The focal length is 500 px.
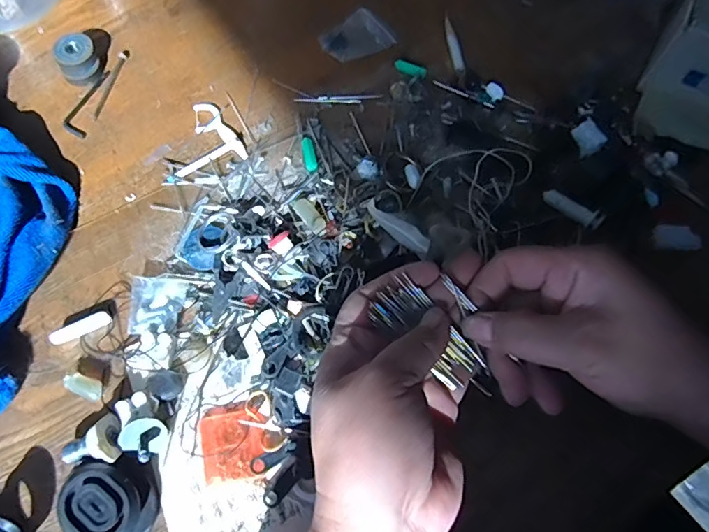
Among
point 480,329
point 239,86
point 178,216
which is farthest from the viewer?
point 239,86

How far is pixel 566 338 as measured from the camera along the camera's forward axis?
0.735 feet

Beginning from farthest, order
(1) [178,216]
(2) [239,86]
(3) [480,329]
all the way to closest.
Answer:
(2) [239,86]
(1) [178,216]
(3) [480,329]

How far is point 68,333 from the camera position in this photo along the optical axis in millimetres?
274

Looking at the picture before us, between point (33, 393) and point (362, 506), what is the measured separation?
8.09 inches

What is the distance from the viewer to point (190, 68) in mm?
366

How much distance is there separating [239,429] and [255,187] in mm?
156

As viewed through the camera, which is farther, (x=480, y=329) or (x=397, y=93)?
(x=397, y=93)

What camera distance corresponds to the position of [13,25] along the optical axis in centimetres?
36.1

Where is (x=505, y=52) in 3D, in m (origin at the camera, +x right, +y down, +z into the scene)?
(0.113, -0.164, 0.396)

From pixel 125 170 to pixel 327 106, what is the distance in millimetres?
151

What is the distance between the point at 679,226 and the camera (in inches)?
13.33

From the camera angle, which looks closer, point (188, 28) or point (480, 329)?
point (480, 329)

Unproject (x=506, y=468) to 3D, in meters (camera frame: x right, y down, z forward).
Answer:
(0.079, 0.108, 0.276)

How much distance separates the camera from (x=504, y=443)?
280mm

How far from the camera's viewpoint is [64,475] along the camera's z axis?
253mm

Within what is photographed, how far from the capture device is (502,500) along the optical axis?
268 millimetres

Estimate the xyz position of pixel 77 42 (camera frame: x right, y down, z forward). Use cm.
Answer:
(-20.3, -16.3, 34.4)

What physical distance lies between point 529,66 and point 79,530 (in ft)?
1.372

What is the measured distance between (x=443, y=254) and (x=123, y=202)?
21.1 cm

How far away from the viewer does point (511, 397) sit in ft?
0.815

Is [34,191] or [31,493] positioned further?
[34,191]

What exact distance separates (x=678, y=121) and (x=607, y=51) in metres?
0.070
